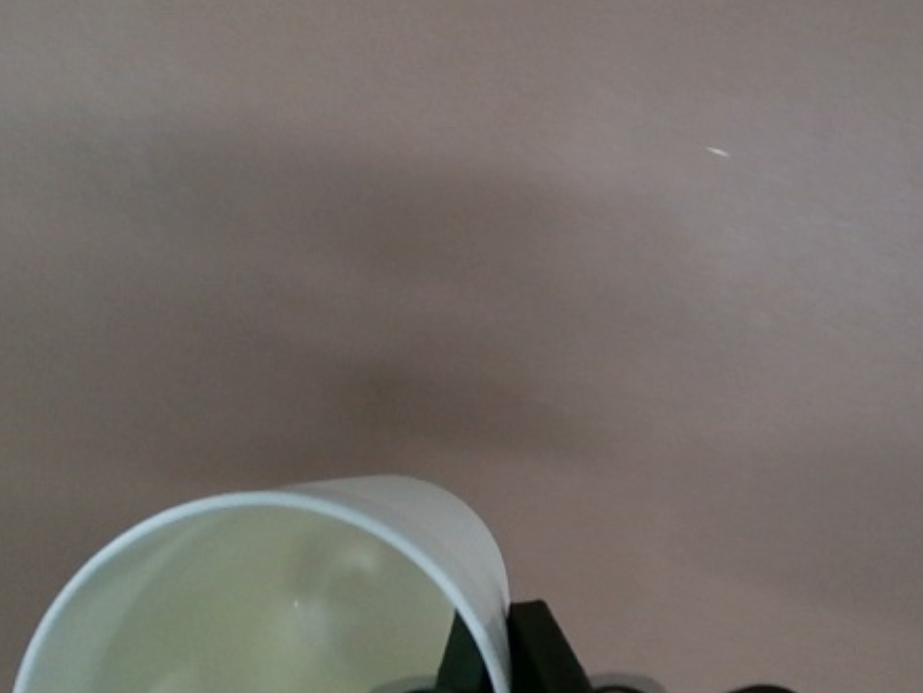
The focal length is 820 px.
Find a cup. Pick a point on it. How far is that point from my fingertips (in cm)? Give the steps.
Where the fingertips would meet: at (512, 639), depth ≈ 16.4 cm
Cup: at (310, 597), depth ≈ 20.5 cm
Forward = object depth - fingertip depth = 20.5 - 16.4 = 4.1 cm
Right of the fingertips ≈ -5.3 cm
Down from the fingertips ≈ 0.4 cm
Straight-line distance = sqrt(forward^2 + right^2 + down^2) = sqrt(4.1^2 + (-5.3)^2 + 0.4^2) = 6.7 cm
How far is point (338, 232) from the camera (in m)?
0.330
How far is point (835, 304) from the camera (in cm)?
32.5
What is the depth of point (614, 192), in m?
0.323
